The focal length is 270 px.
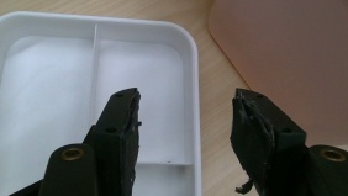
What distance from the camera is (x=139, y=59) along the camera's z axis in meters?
0.230

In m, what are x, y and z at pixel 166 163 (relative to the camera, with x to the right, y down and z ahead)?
(-0.006, 0.048, 0.196)

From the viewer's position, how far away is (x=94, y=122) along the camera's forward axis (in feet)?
0.684

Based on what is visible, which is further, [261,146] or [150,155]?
[150,155]

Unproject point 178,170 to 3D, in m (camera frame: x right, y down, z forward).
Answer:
(0.003, 0.056, 0.208)

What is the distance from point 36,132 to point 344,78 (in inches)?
8.14

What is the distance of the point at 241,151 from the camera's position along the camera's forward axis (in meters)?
0.099

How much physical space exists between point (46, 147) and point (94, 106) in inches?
1.84

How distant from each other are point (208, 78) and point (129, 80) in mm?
68

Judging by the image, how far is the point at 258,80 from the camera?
0.701 feet

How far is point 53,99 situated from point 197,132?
11.7 centimetres

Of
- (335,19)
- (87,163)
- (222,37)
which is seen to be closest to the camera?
(87,163)

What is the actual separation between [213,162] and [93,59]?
12.6cm

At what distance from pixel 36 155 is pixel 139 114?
0.275 feet

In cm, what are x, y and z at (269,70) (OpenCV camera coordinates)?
(6.9, -2.0, 19.5)

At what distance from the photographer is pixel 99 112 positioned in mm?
212

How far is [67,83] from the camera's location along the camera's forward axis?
215mm

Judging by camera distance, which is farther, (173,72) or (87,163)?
(173,72)

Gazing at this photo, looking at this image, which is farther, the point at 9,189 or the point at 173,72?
the point at 173,72

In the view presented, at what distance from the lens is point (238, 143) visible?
4.04 inches

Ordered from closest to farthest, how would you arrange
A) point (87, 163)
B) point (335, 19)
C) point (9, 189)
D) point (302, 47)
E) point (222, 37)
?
point (87, 163), point (335, 19), point (302, 47), point (9, 189), point (222, 37)

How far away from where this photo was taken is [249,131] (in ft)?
0.302

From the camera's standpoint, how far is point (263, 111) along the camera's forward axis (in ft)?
0.289
